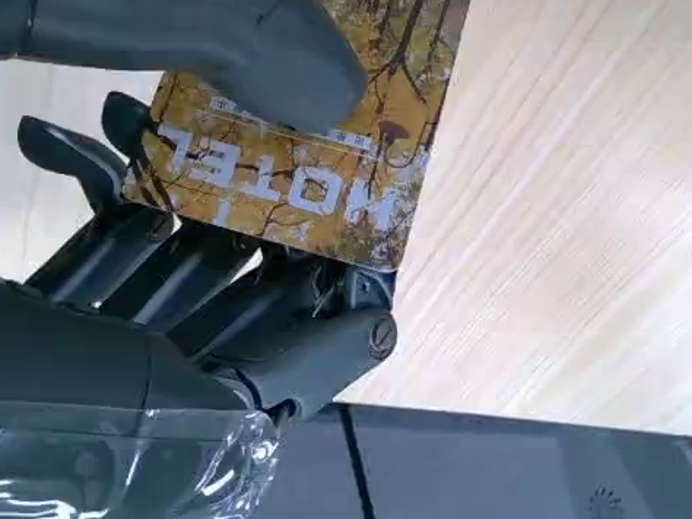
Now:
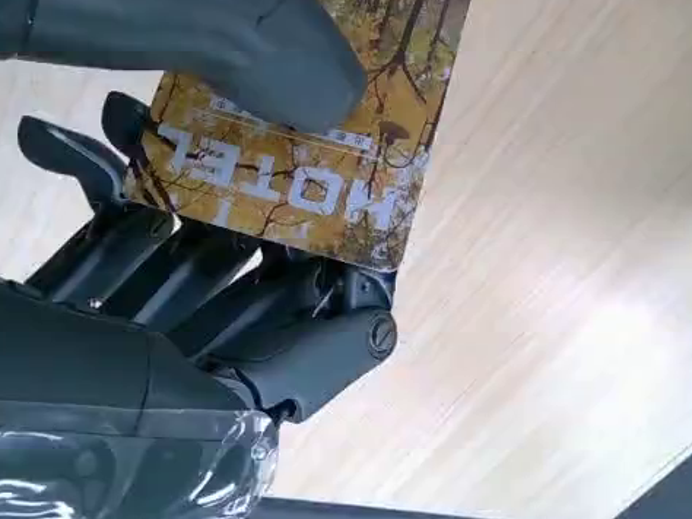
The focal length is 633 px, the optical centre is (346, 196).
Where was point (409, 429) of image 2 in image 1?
[547, 334]
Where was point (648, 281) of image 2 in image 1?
out of view
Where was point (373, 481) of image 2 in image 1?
[505, 391]
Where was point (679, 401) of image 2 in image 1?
out of view
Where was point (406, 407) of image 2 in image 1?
[545, 309]
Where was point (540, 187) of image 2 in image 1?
out of view
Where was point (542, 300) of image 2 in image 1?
out of view
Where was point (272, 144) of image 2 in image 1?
moved
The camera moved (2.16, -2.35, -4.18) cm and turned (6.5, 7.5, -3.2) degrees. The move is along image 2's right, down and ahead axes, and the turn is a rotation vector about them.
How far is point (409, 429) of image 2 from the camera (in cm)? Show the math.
Same point in image 1: (547, 334)
Lens distortion: small
Corrected for the turn = (547, 334) rotated by (-6.5, -7.5, 3.2) degrees = (454, 415)
Parallax in x = 454 - 409 = 45 px
Pixels from centre = 454 - 346 = 108 px
Depth = (focal length * move right - pixels from centre * move ahead) / parallax = (633 * 2.16 - 108 * (-4.18)) / 45 = (1367.28 - (-451.44)) / 45 = 1818.72 / 45 = 40.4 cm
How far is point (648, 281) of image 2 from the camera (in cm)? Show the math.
Same point in image 1: out of view, so can't triangulate
Depth ~ 38.7 cm
